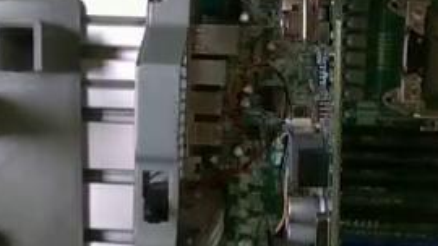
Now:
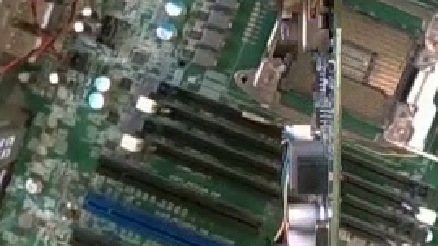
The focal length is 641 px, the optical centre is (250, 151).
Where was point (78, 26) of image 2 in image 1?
[245, 103]
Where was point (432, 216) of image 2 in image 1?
out of view
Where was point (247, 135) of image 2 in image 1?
[406, 144]
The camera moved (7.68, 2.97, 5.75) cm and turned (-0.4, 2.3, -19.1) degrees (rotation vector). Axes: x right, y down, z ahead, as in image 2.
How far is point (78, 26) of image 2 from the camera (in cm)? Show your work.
Match in image 1: (245, 103)
Lens distortion: small
Corrected for the turn = (245, 103) rotated by (0.4, -2.3, 19.1) degrees = (236, 95)
Parallax in x = 236 − 78 = 158 px
Pixels from centre = 236 − 250 = -14 px
Depth = (focal length × move right − pixels from centre × move ahead) / parallax = (641 × 7.68 − (-14) × 5.75) / 158 = (4922.88 − (-80.5)) / 158 = 5003.38 / 158 = 31.7 cm
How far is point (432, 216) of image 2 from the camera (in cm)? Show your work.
Match in image 1: out of view, so can't triangulate
Estimated depth ≈ 30.7 cm
